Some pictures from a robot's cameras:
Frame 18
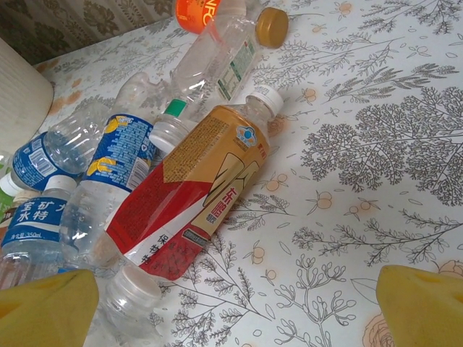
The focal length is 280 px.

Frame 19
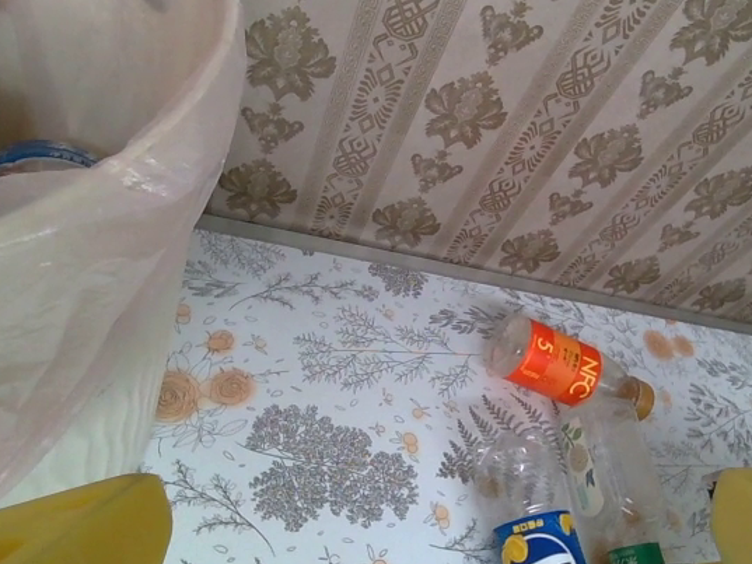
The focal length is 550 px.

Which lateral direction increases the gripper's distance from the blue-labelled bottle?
left
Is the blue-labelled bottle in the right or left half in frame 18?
left
